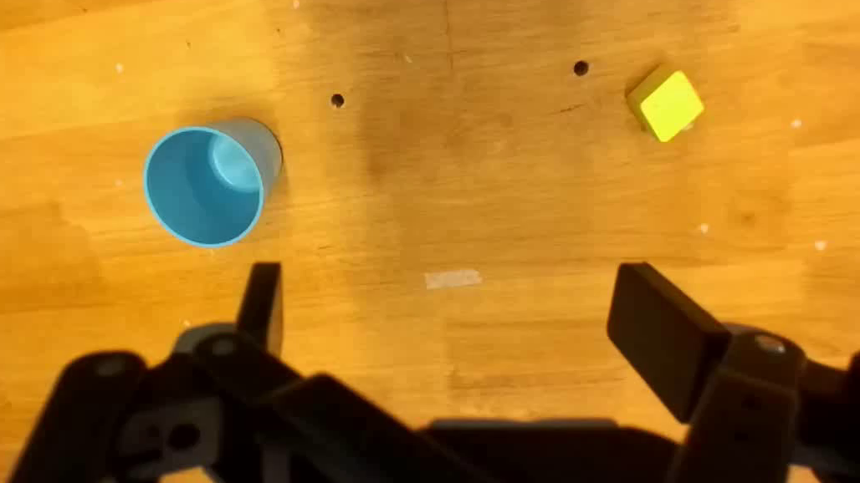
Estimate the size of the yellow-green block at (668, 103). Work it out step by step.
Physical size ~ 3.7 cm
Endpoints: (646, 77), (686, 125)
Size in pixels = sqrt((686 - 646)**2 + (125 - 77)**2) = 62 px
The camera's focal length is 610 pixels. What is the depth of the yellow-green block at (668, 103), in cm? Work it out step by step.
Distance = focal length * physical size / size in pixels = 610 * 3.7 / 62 = 36.4 cm
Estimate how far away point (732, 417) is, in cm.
8.8
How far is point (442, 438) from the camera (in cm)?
8.9
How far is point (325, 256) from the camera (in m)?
0.47
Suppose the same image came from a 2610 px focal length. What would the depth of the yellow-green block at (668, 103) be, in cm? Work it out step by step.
Distance = focal length * physical size / size in pixels = 2610 * 3.7 / 62 = 155.8 cm
